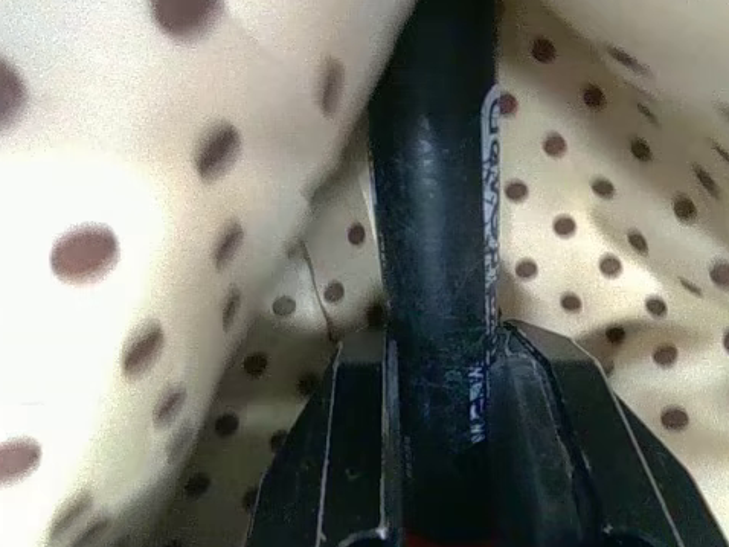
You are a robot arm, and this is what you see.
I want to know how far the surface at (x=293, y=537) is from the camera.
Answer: 2.4 inches
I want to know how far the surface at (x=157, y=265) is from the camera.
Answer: 2.4 inches
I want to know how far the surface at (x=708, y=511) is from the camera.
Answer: 2.4 inches
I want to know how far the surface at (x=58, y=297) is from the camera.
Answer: 2.2 inches
